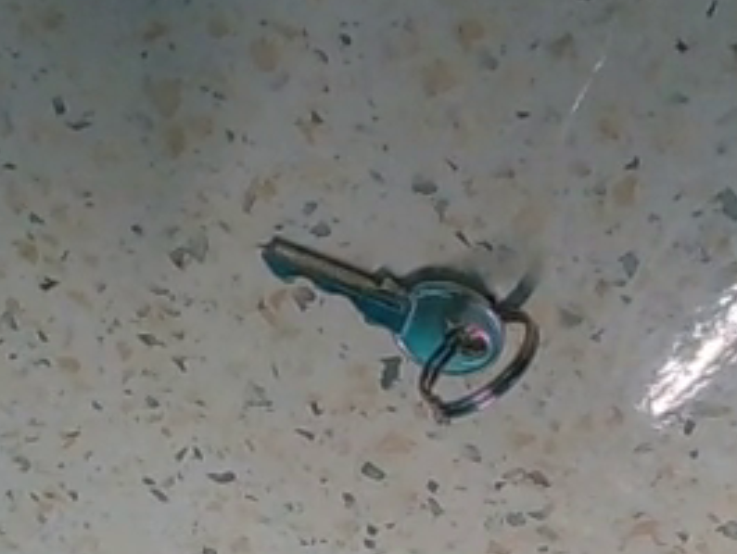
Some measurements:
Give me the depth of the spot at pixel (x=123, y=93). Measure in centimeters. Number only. 12.7
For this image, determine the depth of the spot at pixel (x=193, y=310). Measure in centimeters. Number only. 14.2
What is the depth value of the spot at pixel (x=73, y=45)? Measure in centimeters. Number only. 12.6
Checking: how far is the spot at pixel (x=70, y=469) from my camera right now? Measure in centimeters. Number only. 16.5
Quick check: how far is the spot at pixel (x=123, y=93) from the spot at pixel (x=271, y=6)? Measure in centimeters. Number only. 2.2
